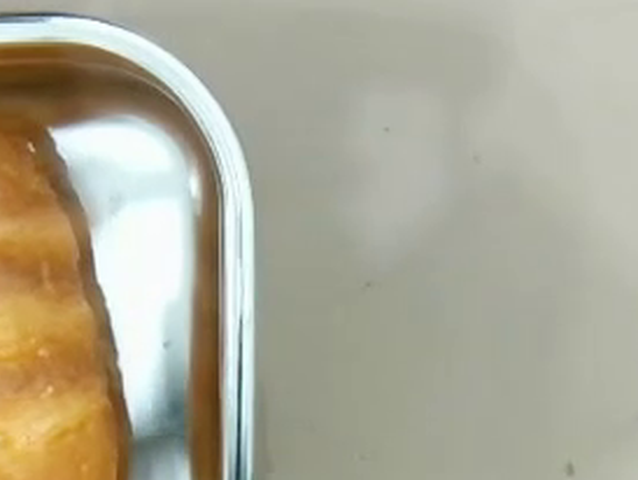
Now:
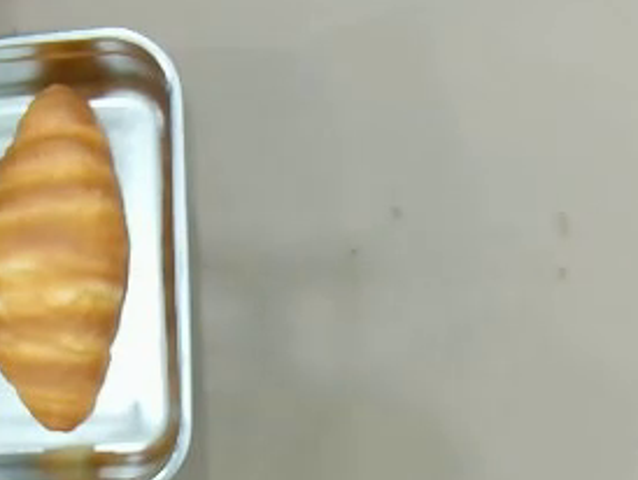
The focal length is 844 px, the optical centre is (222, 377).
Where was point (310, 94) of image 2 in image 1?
[528, 144]
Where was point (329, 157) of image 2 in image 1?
[549, 285]
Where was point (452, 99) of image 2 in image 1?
out of view
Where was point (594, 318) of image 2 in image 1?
out of view
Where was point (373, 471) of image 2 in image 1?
out of view
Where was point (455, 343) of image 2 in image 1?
out of view
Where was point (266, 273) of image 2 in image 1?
out of view
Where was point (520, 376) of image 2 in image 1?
out of view
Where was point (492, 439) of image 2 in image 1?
out of view
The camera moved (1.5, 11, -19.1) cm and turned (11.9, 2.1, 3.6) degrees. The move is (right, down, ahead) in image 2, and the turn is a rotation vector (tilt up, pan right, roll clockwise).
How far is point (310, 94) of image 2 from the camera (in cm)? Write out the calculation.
In image 1: (528, 144)
Lens distortion: too large to triangulate
Estimated depth ≈ 36.2 cm
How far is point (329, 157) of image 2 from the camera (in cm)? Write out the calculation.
In image 1: (549, 285)
Lens distortion: too large to triangulate
Estimated depth ≈ 36.4 cm
